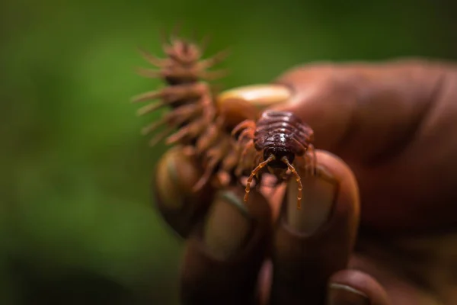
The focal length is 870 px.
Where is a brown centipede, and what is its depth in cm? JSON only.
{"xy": [193, 108], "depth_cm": 20.2}
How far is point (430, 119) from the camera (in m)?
0.21
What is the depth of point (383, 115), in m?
0.21
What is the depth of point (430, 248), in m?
0.22
